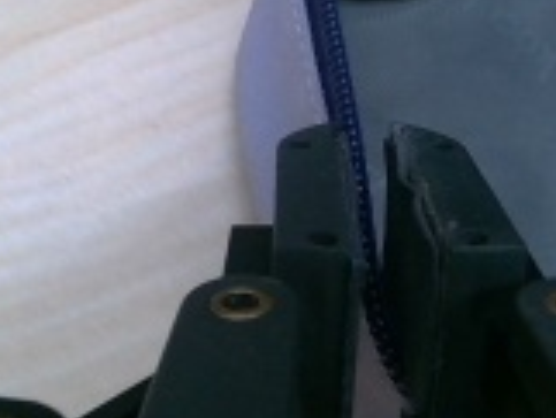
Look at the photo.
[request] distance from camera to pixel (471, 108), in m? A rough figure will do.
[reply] Around 0.16 m.
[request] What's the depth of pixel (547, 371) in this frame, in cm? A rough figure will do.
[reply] It's 7 cm away.
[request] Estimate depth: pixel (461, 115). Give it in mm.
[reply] Around 164 mm.
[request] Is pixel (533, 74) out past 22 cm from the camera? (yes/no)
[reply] no
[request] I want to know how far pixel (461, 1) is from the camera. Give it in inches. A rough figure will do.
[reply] 7 in, roughly.
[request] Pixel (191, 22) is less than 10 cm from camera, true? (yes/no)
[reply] no
